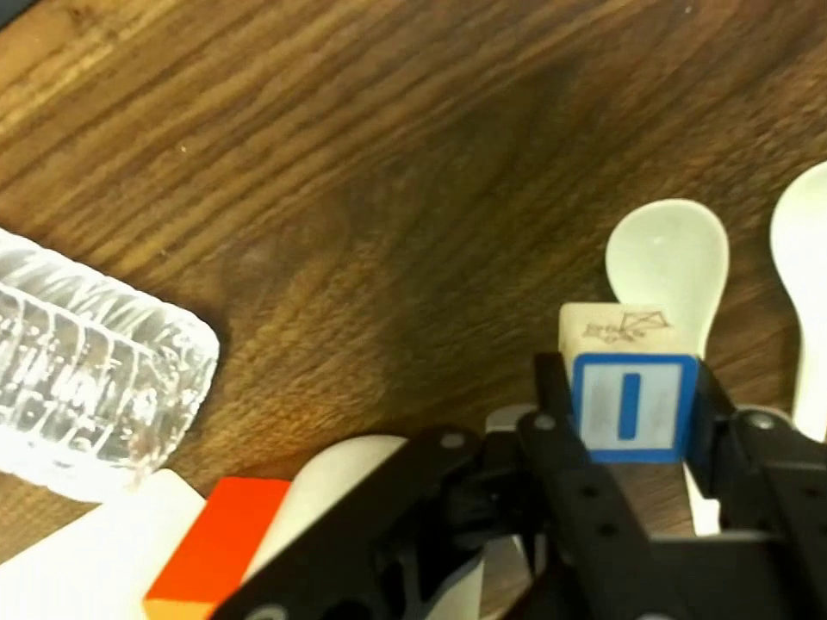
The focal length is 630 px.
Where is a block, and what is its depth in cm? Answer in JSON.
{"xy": [630, 364], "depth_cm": 14.6}
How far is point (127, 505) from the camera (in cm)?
24.8
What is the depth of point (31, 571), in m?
0.279
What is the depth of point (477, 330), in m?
0.220
